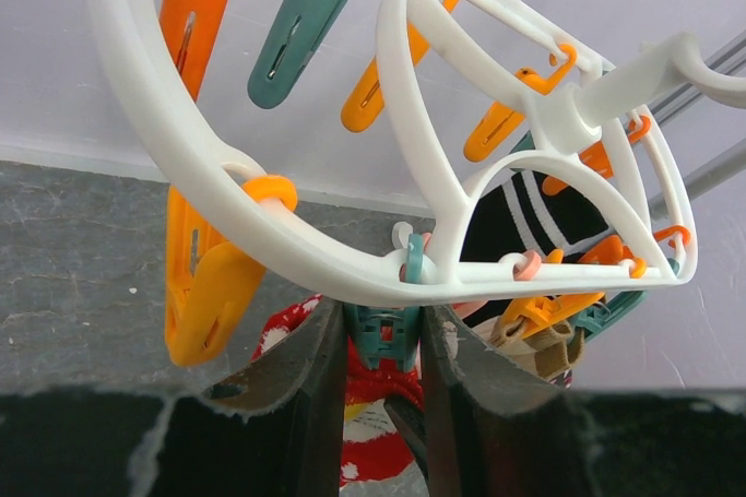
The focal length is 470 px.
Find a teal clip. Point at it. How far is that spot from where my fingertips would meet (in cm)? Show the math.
Where the fingertips would meet: at (384, 299), depth ≈ 14.9 cm
Teal clip: at (300, 22), depth ≈ 15.9 cm
Forward = object depth - fingertip depth = 15.9 - 14.9 = 1.0 cm
Right of the fingertips ≈ -2.9 cm
Down from the fingertips ≈ -9.2 cm
Straight-line distance = sqrt(forward^2 + right^2 + down^2) = sqrt(1.0^2 + (-2.9)^2 + (-9.2)^2) = 9.7 cm
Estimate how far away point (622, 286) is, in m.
0.186
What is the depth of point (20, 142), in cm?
51.8
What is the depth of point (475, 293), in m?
0.120
